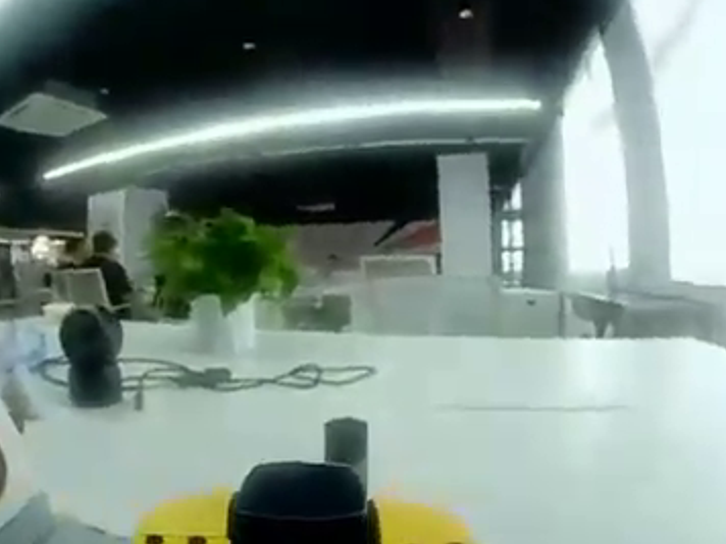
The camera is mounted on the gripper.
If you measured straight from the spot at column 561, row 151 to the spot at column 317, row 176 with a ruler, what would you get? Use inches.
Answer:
Just about 113.1 in.
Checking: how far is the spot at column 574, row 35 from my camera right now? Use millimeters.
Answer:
It's roughly 2731 mm from the lens.
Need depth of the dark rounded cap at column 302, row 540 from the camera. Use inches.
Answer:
Close to 3.0 in.
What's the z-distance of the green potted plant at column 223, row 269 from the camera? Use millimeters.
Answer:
Roughly 853 mm from the viewpoint.
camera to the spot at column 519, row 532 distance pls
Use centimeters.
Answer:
It's about 24.6 cm away.
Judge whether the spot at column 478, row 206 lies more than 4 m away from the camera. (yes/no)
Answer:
yes
